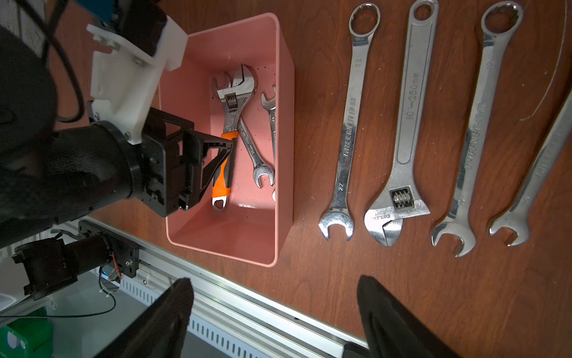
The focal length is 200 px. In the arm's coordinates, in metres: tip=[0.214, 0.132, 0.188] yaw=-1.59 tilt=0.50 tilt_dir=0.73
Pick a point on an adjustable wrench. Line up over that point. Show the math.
Adjustable wrench: at (400, 203)
Spot straight below the gripper: (328, 205)
Gap right in the picture ≈ 0.080 m
Gap up in the picture ≈ 0.012 m
Picture right, in the arm's axes = (cos(yaw), sin(yaw)) = (cos(-1.59), sin(-1.59)) = (-0.019, -1.000)
Picture up, in the arm's axes = (-sin(yaw), cos(yaw)) = (1.000, -0.019)
Move = gap right · picture right + gap up · picture up = 0.080 · (-0.019, -1.000) + 0.012 · (1.000, -0.019) = (0.010, -0.080) m
Target = tip + move = (0.214, 0.132) + (0.010, -0.080) = (0.224, 0.052) m
Length of the move = √(0.010² + (-0.080)²) = 0.081 m
Lined up before moving (within 0.02 m)? 0.081 ≥ 0.02, so no
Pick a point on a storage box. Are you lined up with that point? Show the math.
Storage box: at (245, 233)
Spot straight below the gripper: (328, 205)
Gap right in the picture ≈ -0.106 m
Gap up in the picture ≈ -0.038 m
Picture right, in the arm's axes = (cos(yaw), sin(yaw)) = (cos(-1.59), sin(-1.59)) = (-0.019, -1.000)
Picture up, in the arm's axes = (-sin(yaw), cos(yaw)) = (1.000, -0.019)
Move = gap right · picture right + gap up · picture up = -0.106 · (-0.019, -1.000) + (-0.038) · (1.000, -0.019) = (-0.036, 0.107) m
Target = tip + move = (0.214, 0.132) + (-0.036, 0.107) = (0.178, 0.239) m
Length of the move = √((-0.036)² + 0.107²) = 0.113 m
Lined up (within 0.02 m)? 0.113 ≥ 0.02, so no
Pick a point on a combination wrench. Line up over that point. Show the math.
Combination wrench: at (263, 169)
Spot straight below the gripper: (328, 205)
Gap right in the picture ≈ -0.093 m
Gap up in the picture ≈ 0.041 m
Picture right, in the arm's axes = (cos(yaw), sin(yaw)) = (cos(-1.59), sin(-1.59)) = (-0.019, -1.000)
Picture up, in the arm's axes = (-sin(yaw), cos(yaw)) = (1.000, -0.019)
Move = gap right · picture right + gap up · picture up = -0.093 · (-0.019, -1.000) + 0.041 · (1.000, -0.019) = (0.043, 0.092) m
Target = tip + move = (0.214, 0.132) + (0.043, 0.092) = (0.257, 0.224) m
Length of the move = √(0.043² + 0.092²) = 0.102 m
Lined up before moving (within 0.02 m)? 0.102 ≥ 0.02, so no
